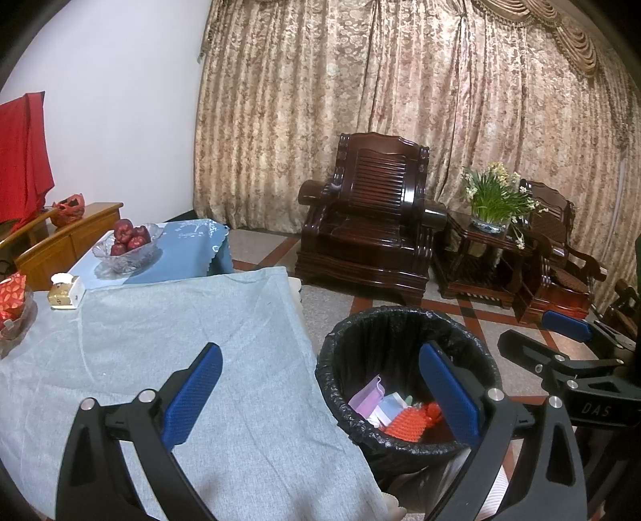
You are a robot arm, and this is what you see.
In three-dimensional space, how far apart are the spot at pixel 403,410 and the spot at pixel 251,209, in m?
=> 2.21 m.
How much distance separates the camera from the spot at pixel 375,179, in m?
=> 1.71 m.
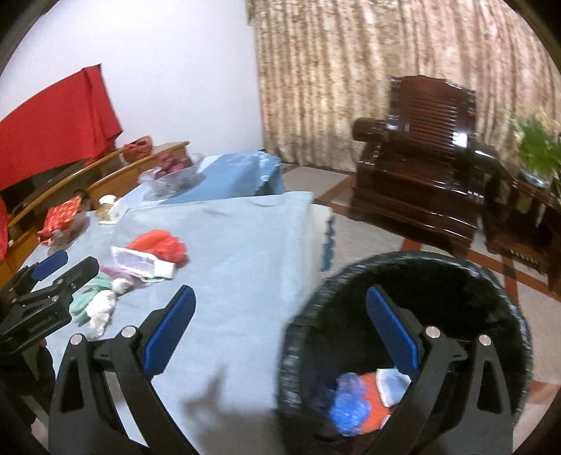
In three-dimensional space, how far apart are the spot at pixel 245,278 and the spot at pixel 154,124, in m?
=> 1.82 m.
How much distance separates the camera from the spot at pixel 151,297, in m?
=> 0.30 m.
